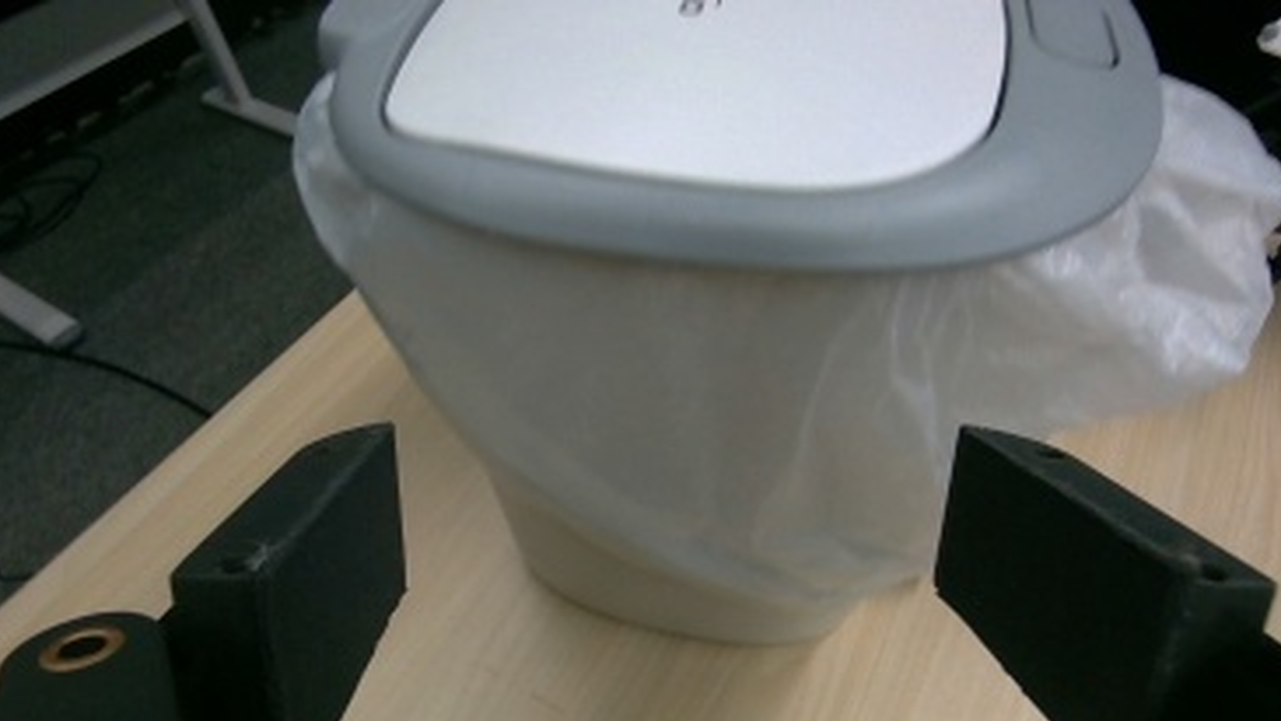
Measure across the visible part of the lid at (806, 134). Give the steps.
Actual size ≈ 19.0 cm
Endpoints: (337, 134), (1160, 134)
Size in pixels = 1160 - 337 = 823 px
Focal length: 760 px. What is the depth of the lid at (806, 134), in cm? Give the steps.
Depth = focal length × actual size / size in pixels = 760 × 19.0 / 823 = 17.5 cm
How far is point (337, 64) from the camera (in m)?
0.209
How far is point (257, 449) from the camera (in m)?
0.446
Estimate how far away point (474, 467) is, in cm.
42.6
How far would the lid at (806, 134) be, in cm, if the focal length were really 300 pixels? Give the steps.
Depth = focal length × actual size / size in pixels = 300 × 19.0 / 823 = 6.9 cm
